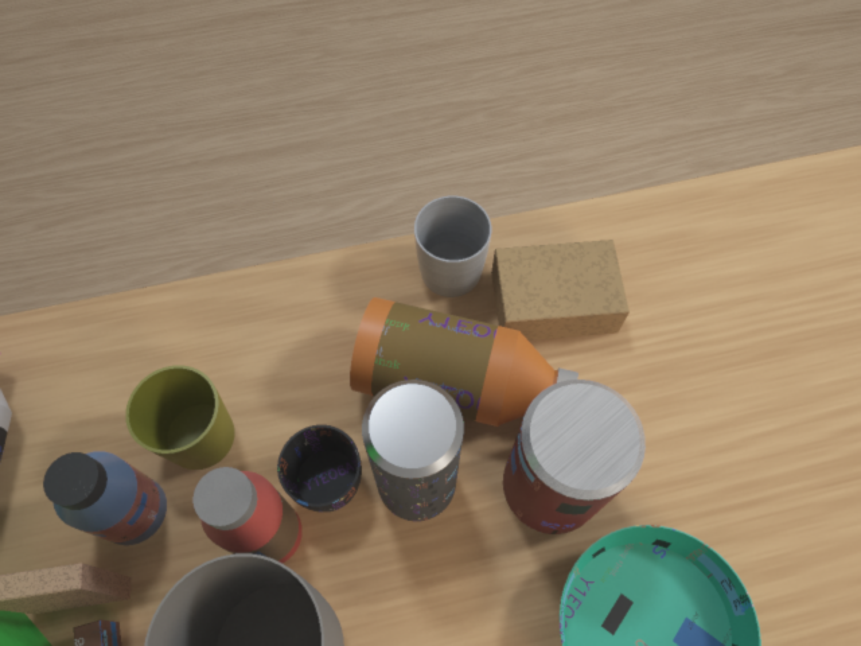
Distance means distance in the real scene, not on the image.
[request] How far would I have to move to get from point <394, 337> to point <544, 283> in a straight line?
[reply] 12.0 cm
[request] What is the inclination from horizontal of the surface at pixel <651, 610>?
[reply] 0°
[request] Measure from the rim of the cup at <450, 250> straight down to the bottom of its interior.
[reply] 5.6 cm
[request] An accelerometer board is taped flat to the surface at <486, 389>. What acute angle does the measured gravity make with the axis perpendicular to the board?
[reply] 39°
